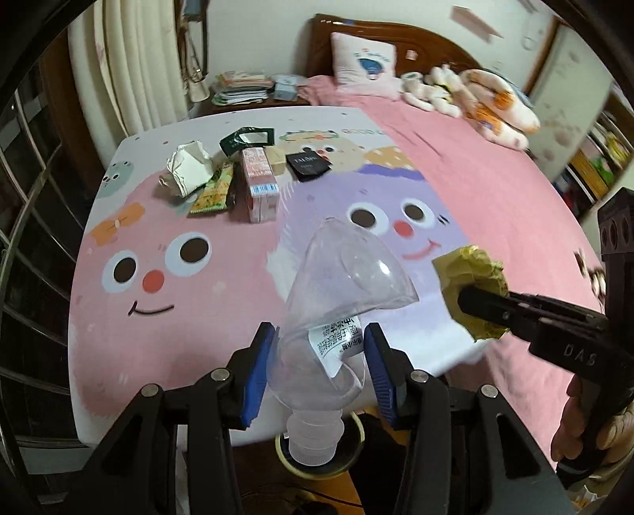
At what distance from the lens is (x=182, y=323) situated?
24.4cm

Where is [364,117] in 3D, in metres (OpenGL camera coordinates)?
(0.129, 0.404, -0.558)

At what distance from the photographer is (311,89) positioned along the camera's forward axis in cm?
96.1

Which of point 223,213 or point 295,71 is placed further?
point 295,71

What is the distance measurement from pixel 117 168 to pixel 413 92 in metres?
1.49

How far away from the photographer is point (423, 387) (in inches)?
2.65

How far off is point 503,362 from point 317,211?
56.5 centimetres

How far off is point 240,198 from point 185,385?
0.27 meters

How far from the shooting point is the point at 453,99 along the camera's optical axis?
1173 millimetres

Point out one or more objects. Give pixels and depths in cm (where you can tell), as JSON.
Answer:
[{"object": "pink carton", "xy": [260, 184], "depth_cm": 29.4}, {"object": "crushed clear plastic bottle", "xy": [340, 300]}, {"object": "white crumpled paper", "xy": [188, 168], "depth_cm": 30.7}, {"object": "black Talopn card", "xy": [308, 164], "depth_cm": 39.1}, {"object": "cartoon bedspread", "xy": [174, 285], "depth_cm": 26.5}, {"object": "round yellow-rimmed bin", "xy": [358, 429], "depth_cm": 55.8}]

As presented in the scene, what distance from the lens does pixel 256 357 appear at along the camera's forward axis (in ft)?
0.28

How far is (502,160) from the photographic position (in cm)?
100.9

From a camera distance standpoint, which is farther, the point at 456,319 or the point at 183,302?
the point at 183,302

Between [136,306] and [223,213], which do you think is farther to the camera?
[223,213]

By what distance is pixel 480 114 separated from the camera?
3.606 feet

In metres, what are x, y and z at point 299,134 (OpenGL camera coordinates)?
(-0.036, 0.282, -0.462)

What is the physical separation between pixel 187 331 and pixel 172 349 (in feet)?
0.09

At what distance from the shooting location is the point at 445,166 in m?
0.75
